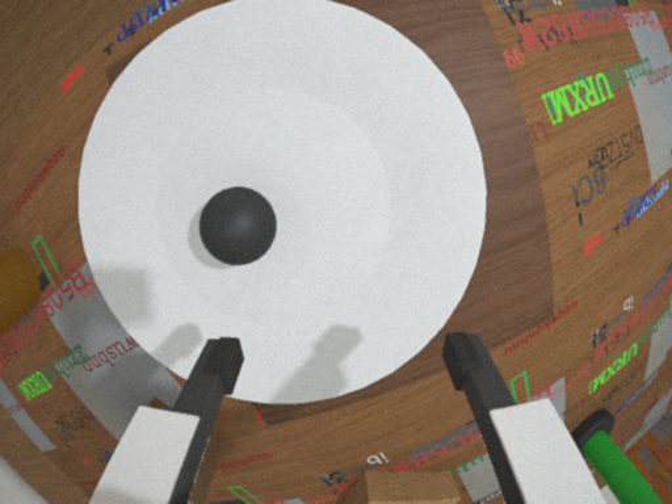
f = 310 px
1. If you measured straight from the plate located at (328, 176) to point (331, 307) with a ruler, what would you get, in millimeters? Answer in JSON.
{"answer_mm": 84}
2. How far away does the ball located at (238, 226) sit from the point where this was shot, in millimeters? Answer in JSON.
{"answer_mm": 142}
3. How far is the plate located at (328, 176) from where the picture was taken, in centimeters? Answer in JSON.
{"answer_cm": 17.9}
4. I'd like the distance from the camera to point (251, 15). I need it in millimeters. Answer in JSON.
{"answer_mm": 136}
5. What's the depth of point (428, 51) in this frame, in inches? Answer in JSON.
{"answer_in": 6.5}
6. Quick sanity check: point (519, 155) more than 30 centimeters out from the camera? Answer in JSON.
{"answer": false}
